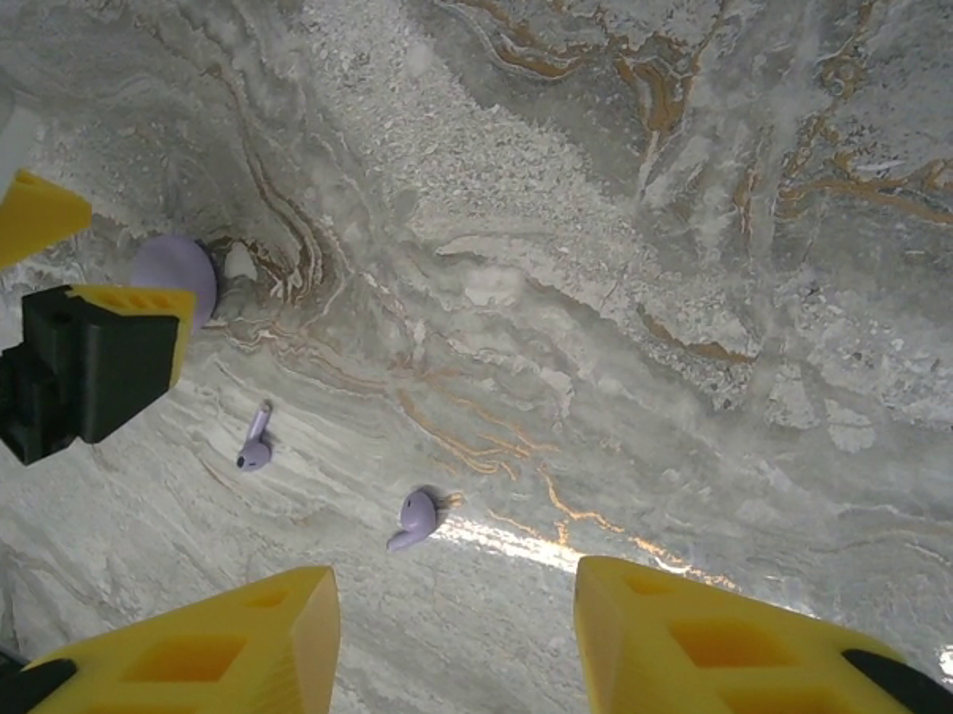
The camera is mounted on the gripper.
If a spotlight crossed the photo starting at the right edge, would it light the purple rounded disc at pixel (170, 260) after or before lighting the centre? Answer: After.
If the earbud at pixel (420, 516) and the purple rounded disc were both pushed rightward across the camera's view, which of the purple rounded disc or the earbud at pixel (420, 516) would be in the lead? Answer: The earbud.
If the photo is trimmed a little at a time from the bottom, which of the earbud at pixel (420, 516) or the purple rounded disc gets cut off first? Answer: The earbud.
